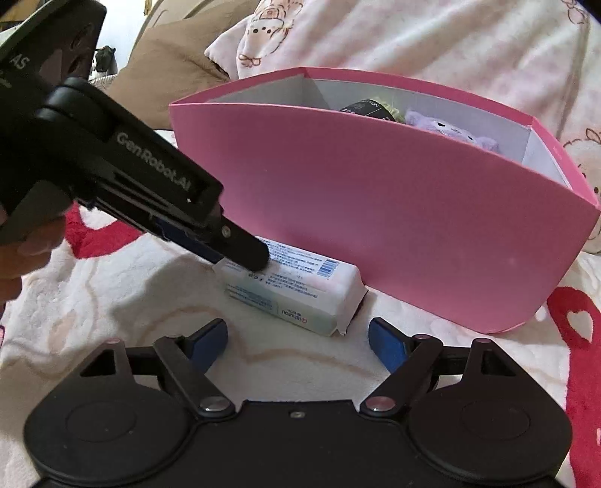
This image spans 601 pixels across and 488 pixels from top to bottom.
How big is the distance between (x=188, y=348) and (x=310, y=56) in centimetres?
36.6

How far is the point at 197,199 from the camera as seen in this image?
0.295 ft

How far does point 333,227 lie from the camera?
0.540 feet

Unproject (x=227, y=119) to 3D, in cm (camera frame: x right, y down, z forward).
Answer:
(-4.3, -8.6, 15.6)

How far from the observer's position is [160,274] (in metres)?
0.18

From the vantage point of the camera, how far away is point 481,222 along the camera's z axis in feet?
0.35

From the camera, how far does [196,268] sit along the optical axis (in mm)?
189

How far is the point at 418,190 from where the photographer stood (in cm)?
11.9

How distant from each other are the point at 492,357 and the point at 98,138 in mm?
142

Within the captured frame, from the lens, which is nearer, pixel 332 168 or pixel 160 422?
pixel 160 422

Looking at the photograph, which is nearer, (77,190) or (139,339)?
(77,190)

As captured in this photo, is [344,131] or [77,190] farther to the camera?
[344,131]

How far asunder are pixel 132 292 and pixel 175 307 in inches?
1.50

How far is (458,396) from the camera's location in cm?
5.3

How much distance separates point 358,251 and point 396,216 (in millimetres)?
37

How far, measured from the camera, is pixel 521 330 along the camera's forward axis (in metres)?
0.13

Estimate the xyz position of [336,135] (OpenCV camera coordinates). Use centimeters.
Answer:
(1.9, -5.9, 12.5)
